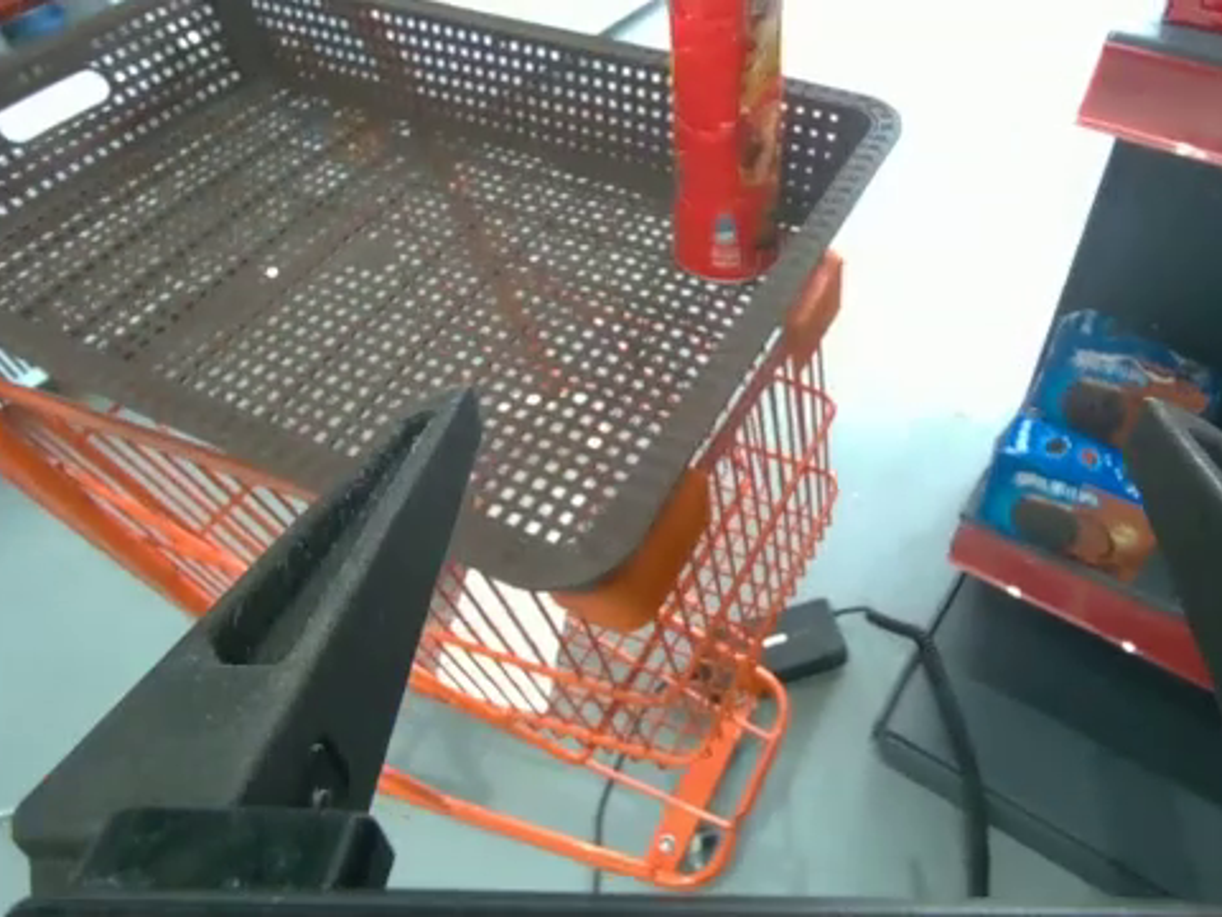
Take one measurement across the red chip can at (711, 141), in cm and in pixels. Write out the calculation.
True span ≈ 5.4 cm
Edges: (673, 141), (780, 141)
Span in pixels = 780 − 673 = 107 px
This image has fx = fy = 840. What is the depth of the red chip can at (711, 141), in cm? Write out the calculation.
Distance from the camera = focal length × true span / span in pixels = 840 × 5.4 / 107 = 42.4 cm
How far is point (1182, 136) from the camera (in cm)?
40.8
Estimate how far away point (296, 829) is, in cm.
6.6
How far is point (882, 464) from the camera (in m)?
1.32
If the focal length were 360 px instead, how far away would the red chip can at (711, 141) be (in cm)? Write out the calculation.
Distance from the camera = focal length × true span / span in pixels = 360 × 5.4 / 107 = 18.2 cm
